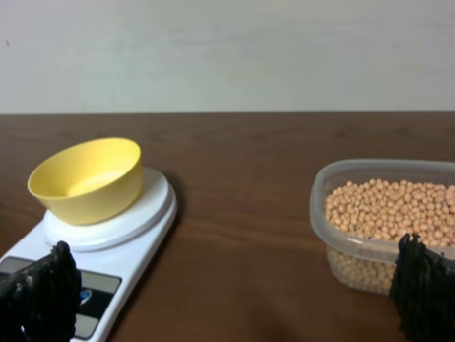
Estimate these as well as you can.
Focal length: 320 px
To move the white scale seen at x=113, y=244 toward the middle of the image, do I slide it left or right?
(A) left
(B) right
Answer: (B) right
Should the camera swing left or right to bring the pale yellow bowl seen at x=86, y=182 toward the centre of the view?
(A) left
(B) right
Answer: (A) left
